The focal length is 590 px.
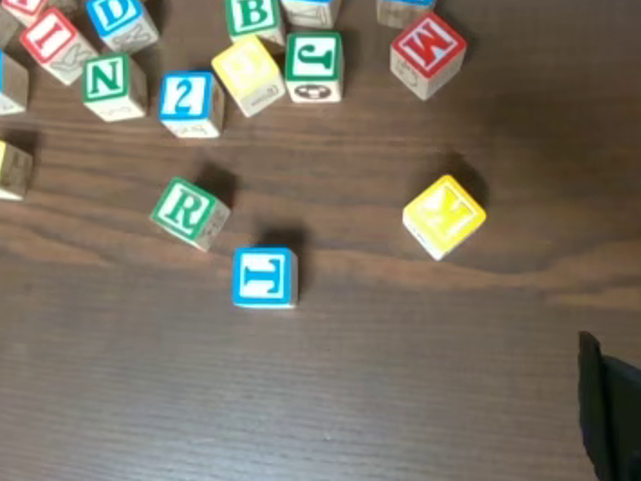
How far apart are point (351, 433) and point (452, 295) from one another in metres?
0.09

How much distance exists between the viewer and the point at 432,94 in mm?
346

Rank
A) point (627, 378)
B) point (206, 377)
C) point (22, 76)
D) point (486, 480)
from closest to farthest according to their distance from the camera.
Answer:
point (627, 378)
point (486, 480)
point (206, 377)
point (22, 76)

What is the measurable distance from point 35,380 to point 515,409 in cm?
27.2

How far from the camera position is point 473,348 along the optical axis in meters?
0.32

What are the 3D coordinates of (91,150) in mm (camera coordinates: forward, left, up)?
(363, 148, 57)

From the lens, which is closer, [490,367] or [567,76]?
[490,367]

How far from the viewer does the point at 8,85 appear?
0.35 meters

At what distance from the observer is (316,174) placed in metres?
0.35

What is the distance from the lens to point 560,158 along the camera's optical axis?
33.3 centimetres

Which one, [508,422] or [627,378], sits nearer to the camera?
[627,378]

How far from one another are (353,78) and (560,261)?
6.11 inches

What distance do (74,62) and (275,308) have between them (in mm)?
204

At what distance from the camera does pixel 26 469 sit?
0.33 m

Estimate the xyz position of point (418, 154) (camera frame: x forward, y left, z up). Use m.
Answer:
(0.341, -0.055, 0.050)

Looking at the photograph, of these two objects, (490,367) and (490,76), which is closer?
(490,367)

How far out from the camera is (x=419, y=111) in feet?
1.13

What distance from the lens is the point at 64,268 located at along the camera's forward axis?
0.35 metres

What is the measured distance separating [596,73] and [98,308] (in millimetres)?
319

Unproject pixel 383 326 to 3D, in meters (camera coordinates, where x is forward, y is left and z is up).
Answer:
(0.328, -0.034, -0.046)

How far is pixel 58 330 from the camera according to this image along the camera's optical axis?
0.35 meters

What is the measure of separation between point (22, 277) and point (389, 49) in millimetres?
267

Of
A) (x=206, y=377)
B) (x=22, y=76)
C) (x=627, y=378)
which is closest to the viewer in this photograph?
(x=627, y=378)
